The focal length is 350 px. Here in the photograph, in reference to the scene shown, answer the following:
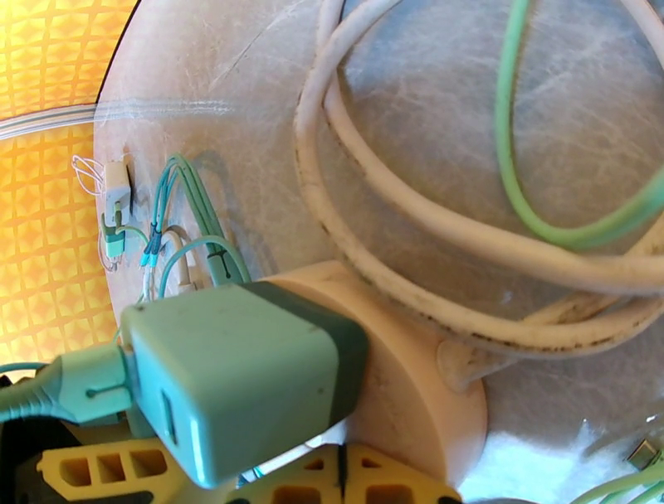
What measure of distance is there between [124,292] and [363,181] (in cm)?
46.0

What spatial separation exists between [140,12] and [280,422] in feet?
1.44

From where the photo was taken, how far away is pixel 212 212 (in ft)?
0.54

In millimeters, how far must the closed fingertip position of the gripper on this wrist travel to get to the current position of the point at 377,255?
57

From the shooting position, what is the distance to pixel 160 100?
0.698 ft

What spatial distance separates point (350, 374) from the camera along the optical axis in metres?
0.07

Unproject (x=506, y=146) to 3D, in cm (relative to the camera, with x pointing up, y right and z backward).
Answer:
(3.0, 3.9, -7.3)

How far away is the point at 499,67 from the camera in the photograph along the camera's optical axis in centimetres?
6.8

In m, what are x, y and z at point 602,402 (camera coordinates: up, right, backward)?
(-0.034, 0.067, -0.066)

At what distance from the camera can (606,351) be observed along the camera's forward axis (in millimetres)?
64

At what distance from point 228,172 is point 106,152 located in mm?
409

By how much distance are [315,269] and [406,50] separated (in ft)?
0.23

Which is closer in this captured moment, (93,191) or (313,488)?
(313,488)

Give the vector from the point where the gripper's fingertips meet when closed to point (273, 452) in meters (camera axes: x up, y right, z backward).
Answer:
(0.012, -0.017, 0.026)

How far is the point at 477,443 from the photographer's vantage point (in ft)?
0.27

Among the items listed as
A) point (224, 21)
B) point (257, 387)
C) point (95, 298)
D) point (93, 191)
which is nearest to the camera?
point (257, 387)

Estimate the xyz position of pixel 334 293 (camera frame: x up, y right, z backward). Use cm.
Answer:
(-0.5, -0.2, -8.5)

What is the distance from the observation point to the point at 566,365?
73 millimetres

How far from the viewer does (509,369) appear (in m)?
0.08

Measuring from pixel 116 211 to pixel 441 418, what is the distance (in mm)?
332

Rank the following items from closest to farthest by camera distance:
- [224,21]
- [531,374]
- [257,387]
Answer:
[257,387] → [531,374] → [224,21]

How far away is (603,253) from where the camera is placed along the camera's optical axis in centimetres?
6.2

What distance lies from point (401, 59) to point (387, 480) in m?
0.11

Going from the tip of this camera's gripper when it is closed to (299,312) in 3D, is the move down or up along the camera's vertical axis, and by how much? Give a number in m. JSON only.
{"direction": "up", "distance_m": 0.039}

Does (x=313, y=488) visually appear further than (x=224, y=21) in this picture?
No

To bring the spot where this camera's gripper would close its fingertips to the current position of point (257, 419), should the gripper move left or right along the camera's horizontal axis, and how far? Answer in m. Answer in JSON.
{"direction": "left", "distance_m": 0.018}
